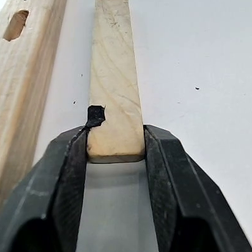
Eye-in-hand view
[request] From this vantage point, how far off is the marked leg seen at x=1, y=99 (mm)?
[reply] 92
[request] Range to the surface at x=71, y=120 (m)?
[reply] 0.110
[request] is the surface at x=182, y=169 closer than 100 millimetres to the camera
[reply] yes
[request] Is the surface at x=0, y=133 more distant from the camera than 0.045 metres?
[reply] yes
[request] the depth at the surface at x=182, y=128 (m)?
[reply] 0.105
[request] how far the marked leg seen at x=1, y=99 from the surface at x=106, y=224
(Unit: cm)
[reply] 7.8
